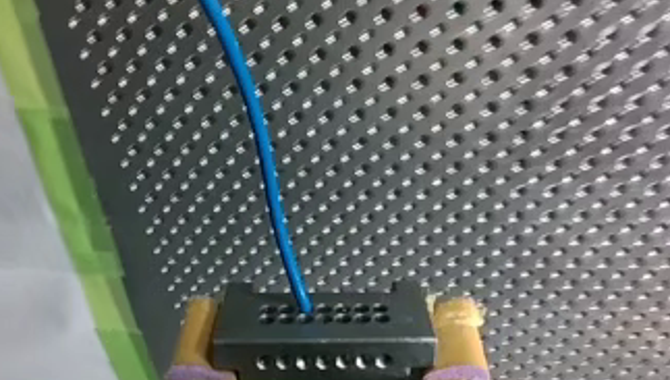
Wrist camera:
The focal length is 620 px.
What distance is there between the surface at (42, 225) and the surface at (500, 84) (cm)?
36.6
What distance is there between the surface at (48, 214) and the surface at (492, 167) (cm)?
33.9
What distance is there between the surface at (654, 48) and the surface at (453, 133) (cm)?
11.7
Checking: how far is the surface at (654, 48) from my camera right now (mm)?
348
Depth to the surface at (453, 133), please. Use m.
0.396
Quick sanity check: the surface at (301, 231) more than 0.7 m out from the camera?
No
